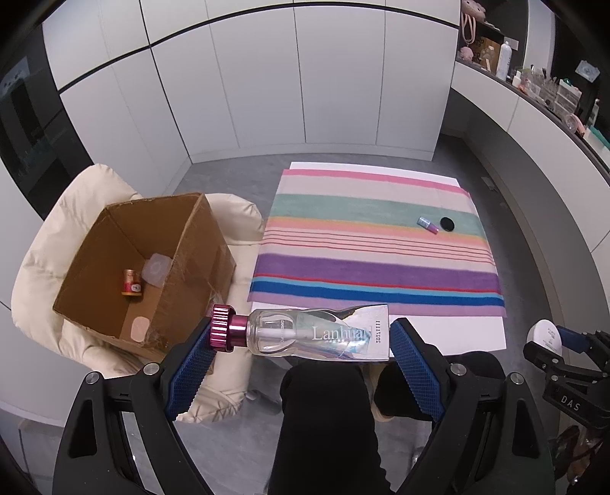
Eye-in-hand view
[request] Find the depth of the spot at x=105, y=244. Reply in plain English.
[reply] From the viewpoint of this photo, the spot at x=105, y=244 is 42.0 centimetres away.
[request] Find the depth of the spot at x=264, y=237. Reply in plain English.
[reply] From the viewpoint of this photo, the spot at x=264, y=237 is 55.4 centimetres away.
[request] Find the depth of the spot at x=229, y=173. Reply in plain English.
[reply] From the viewpoint of this photo, the spot at x=229, y=173 is 152.2 centimetres away.
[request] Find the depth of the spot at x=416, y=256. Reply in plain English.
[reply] From the viewpoint of this photo, the spot at x=416, y=256 is 49.5 centimetres away.
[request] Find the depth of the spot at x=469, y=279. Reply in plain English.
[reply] From the viewpoint of this photo, the spot at x=469, y=279 is 45.1 centimetres away.
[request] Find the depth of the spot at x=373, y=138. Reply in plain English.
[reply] From the viewpoint of this photo, the spot at x=373, y=138 is 141.6 centimetres away.
